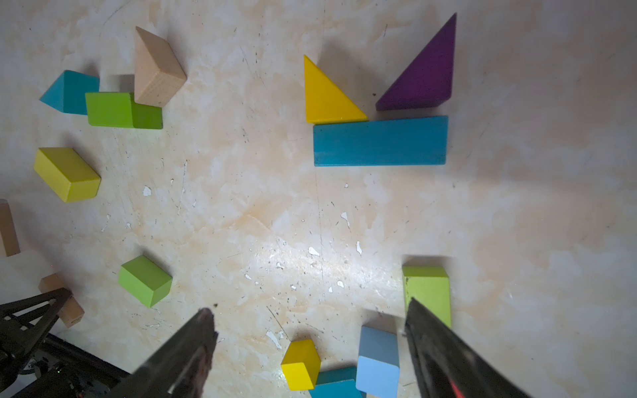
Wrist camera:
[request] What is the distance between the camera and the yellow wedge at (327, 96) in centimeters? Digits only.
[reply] 14.9
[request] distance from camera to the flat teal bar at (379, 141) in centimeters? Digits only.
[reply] 15.6
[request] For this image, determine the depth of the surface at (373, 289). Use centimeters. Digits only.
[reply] 19.1
